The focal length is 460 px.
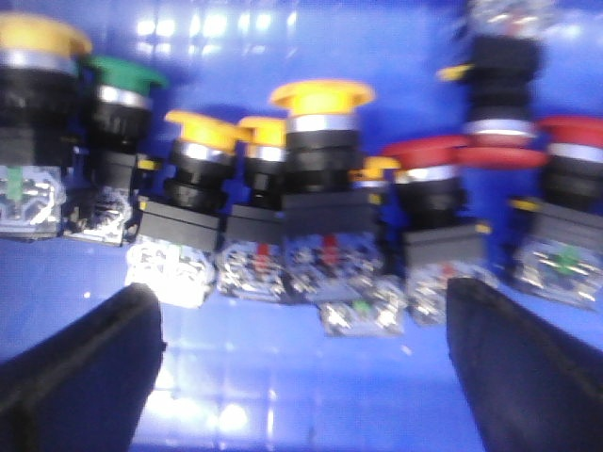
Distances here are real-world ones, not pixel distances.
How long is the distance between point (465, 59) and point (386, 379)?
0.489 ft

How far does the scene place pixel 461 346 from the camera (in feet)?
0.34

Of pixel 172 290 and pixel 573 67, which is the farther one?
pixel 573 67

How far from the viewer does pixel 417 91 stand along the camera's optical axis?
22.2 centimetres

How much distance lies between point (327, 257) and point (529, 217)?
0.305 ft

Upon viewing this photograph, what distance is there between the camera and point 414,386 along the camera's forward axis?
21.7 centimetres

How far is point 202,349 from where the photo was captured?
219 mm

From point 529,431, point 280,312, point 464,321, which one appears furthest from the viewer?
point 280,312

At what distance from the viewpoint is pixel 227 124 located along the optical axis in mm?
192

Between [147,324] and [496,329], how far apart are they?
0.225 feet

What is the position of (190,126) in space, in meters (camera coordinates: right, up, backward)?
(-0.046, 0.033, -0.192)

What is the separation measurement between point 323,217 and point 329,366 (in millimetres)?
90

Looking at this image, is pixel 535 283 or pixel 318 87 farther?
pixel 535 283

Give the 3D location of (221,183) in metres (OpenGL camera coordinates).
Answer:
(-0.035, 0.010, -0.201)

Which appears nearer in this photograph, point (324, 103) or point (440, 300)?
point (324, 103)

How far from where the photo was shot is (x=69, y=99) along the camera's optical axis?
0.563 feet

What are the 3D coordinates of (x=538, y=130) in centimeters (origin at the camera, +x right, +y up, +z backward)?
(10.2, 3.2, -20.2)

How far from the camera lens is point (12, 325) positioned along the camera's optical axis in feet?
0.72

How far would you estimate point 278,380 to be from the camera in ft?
0.72

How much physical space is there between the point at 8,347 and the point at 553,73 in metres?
0.29

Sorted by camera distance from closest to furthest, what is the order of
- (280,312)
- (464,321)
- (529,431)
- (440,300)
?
(529,431), (464,321), (440,300), (280,312)

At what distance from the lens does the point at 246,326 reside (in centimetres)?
21.9
